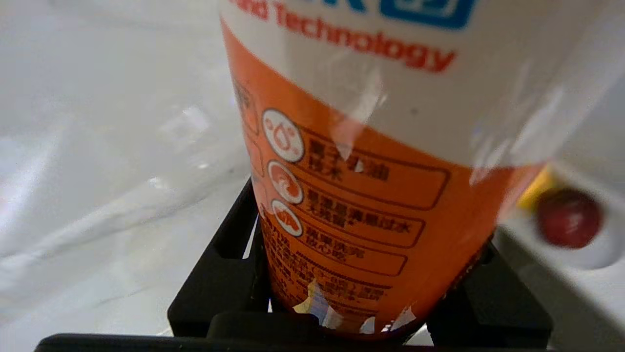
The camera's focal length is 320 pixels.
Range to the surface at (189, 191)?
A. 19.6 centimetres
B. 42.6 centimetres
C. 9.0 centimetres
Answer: B
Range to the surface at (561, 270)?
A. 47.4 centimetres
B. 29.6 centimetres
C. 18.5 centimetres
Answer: A
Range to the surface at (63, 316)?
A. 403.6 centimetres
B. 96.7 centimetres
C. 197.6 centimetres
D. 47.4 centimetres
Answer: D
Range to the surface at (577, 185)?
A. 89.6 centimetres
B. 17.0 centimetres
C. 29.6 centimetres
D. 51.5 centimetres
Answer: D
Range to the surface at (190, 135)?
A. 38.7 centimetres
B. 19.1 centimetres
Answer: A
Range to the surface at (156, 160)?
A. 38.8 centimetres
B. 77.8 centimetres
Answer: A
